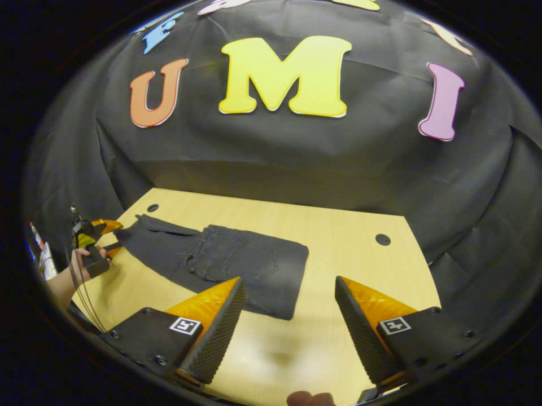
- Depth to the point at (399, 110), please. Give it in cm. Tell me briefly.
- The depth is 36.0 cm.
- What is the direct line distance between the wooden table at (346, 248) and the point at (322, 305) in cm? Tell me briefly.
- 22.9 cm or so.
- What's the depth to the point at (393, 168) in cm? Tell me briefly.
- 47.6 cm.
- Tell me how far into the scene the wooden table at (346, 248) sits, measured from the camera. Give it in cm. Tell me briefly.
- The camera is 51.5 cm from the wooden table at (346, 248).
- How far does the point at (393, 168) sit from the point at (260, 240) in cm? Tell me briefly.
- approx 49.6 cm
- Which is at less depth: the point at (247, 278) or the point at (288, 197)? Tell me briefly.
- The closer one is the point at (247, 278).
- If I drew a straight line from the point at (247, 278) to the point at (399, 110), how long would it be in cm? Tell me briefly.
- Looks like 68.1 cm.
